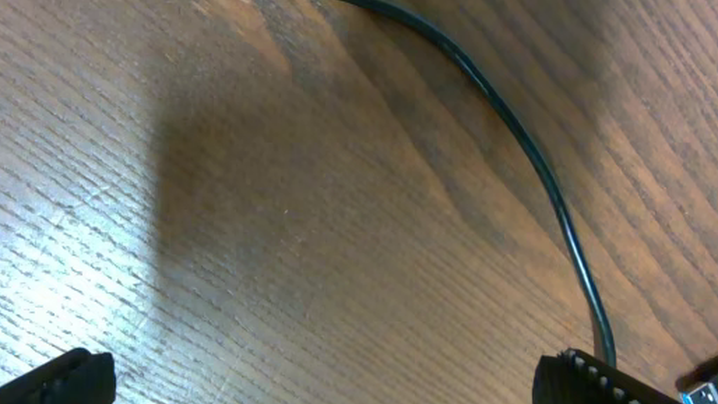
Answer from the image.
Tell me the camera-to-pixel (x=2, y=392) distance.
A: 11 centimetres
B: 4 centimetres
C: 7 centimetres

C

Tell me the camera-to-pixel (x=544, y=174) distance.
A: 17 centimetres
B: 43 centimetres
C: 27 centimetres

A

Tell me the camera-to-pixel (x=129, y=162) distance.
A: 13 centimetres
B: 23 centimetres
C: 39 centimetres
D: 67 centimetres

A

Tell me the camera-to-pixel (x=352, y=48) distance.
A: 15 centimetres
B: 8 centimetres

A

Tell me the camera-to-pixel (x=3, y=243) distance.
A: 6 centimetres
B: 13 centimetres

B

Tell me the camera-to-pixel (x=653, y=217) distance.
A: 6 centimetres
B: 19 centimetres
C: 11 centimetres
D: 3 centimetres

B

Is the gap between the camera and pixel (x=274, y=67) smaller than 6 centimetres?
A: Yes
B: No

B

